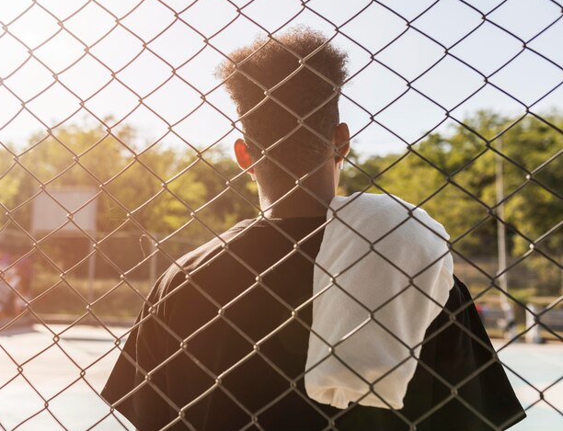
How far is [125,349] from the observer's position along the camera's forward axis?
1.50m

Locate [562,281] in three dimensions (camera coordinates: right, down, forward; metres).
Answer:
(10.30, 2.43, 22.14)

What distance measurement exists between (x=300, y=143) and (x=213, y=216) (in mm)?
24521

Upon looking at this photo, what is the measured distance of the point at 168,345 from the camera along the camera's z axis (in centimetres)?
142

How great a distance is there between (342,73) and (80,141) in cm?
2219

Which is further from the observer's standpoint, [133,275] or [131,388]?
[133,275]

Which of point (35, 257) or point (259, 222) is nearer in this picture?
point (259, 222)

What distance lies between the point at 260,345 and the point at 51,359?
10.9 metres

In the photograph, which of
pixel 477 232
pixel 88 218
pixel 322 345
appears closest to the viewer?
pixel 322 345

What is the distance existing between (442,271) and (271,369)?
428 mm

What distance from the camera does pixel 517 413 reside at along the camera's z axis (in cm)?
125

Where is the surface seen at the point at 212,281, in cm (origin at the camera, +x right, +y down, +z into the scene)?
(-16, 15, 138)

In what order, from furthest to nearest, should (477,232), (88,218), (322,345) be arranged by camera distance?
(477,232) → (88,218) → (322,345)

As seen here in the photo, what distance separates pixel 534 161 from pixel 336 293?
27.1 m

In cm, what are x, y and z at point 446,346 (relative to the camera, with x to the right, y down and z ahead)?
(35, 28, 128)

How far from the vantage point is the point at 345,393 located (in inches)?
45.7

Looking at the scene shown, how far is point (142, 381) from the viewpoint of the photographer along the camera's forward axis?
1466mm

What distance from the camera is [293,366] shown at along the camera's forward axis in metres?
1.28

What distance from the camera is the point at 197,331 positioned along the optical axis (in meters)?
1.32

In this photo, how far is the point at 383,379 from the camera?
3.65 feet

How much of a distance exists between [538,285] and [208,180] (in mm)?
14632

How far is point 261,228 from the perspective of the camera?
4.44ft

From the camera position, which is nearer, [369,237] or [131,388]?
[369,237]
